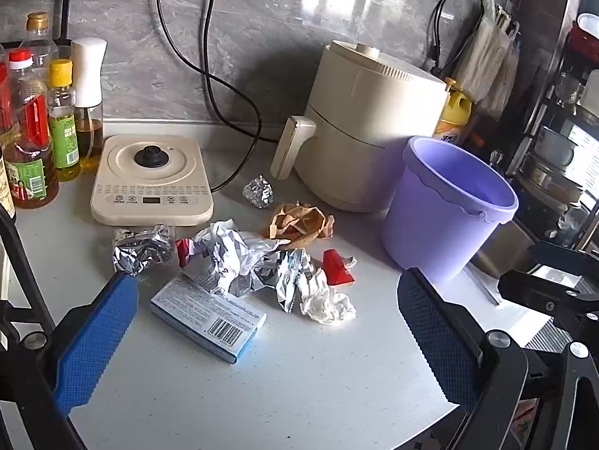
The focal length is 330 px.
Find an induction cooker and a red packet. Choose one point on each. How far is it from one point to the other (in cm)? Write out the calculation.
Induction cooker: at (152, 181), depth: about 45.6 cm
Red packet: at (337, 267), depth: about 39.4 cm
Offset across the image: about 27.6 cm
Depth offset = 45.6 - 39.4 = 6.2 cm
Straight-line distance = sqrt(offset across the image^2 + depth offset^2) = sqrt(27.6^2 + 6.2^2) = 28.3 cm
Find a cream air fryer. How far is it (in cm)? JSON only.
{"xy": [365, 127], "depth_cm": 46.2}
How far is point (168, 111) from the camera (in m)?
0.574
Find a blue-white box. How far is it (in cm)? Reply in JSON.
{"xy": [208, 315], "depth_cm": 30.2}
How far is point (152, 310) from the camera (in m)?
0.307
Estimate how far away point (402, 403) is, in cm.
26.8
